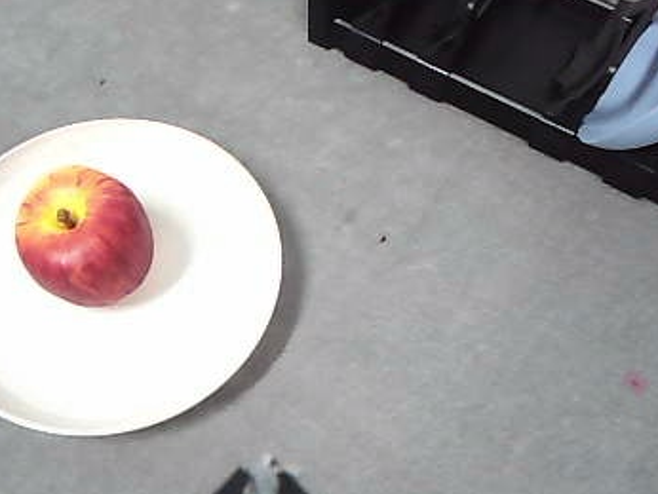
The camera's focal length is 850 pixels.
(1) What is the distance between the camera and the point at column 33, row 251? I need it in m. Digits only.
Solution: 0.434
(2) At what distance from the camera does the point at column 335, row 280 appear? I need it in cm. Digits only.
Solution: 49.8
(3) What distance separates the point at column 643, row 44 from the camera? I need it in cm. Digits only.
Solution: 53.0
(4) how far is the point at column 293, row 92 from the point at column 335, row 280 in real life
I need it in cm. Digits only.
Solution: 13.9
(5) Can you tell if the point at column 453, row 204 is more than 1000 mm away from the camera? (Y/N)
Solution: N
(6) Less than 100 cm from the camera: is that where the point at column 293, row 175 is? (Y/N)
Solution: Y
